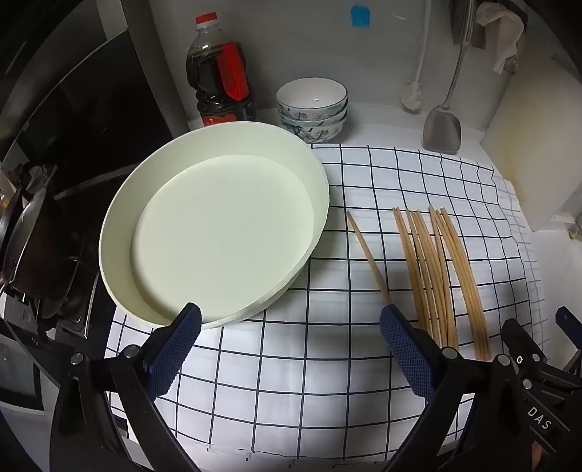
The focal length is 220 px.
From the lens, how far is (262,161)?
1.047ft

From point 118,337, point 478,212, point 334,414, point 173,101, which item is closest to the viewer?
point 334,414

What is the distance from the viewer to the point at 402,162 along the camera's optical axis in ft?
1.048

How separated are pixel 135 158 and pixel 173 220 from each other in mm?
257

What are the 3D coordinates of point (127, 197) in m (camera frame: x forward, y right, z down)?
(0.259, -0.241, -0.067)

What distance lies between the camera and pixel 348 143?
373 mm

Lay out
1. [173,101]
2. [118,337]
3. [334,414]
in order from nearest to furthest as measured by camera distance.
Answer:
1. [334,414]
2. [118,337]
3. [173,101]

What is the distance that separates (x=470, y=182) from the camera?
30.5cm

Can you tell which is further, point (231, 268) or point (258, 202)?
point (258, 202)

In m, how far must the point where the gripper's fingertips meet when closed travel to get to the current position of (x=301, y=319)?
0.113

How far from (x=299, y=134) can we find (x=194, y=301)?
0.289 m

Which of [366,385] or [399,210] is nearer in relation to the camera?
[366,385]

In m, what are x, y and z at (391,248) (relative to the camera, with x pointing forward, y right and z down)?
(0.267, 0.128, 0.008)

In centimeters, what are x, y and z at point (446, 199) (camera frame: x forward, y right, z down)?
(29.9, 25.7, -7.1)

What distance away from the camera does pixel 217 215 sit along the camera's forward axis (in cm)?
27.8

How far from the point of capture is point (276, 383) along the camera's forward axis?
198 mm

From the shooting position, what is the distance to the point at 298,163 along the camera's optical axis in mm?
278

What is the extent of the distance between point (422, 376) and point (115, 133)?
0.553m

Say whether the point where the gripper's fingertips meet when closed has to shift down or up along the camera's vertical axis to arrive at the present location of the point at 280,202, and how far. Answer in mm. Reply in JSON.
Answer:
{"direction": "up", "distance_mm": 87}

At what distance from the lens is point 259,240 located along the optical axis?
0.256 m

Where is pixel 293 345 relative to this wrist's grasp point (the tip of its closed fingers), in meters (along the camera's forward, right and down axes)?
(0.088, 0.003, 0.074)

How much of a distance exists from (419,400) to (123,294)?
349mm

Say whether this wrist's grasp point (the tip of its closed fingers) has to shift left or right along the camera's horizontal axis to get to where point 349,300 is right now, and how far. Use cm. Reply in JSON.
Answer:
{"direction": "right", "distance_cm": 6.6}

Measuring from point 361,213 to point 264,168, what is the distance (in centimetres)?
15.1

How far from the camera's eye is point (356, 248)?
270mm

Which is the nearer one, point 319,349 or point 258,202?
point 319,349

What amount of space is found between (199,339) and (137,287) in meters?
0.107
